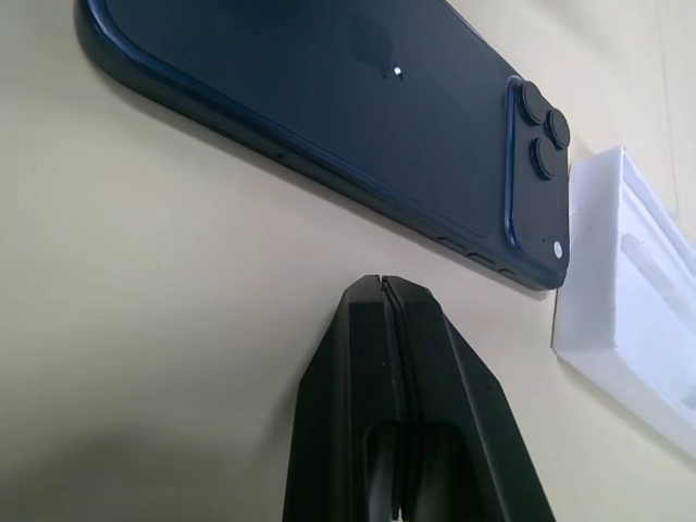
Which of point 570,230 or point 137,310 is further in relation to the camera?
point 570,230

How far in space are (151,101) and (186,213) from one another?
22 mm

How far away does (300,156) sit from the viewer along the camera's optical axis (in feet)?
0.286

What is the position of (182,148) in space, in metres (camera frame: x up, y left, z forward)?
(0.022, 0.031, 0.083)

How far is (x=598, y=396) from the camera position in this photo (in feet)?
0.542

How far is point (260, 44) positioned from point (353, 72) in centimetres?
2.4

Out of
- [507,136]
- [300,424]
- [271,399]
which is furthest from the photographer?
[507,136]

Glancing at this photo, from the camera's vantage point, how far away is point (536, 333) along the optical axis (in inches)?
5.87

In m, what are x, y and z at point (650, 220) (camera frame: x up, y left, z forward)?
(0.019, -0.142, 0.195)

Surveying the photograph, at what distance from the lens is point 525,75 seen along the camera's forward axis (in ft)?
0.571

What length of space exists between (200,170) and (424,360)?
0.185 feet

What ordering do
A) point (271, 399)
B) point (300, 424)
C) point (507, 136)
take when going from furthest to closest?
point (507, 136) → point (271, 399) → point (300, 424)

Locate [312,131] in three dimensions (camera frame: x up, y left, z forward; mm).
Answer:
(27, 6, 88)

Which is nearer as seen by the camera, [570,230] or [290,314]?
[290,314]

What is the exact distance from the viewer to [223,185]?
8.7cm

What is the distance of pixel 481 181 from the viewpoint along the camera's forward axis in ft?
0.421

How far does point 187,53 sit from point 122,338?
0.051 metres

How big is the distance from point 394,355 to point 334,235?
4.1 cm

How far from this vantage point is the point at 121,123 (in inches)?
3.18

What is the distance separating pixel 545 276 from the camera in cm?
14.3

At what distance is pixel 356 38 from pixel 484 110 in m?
0.054

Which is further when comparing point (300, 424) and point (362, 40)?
point (362, 40)

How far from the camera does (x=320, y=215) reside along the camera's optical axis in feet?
0.322
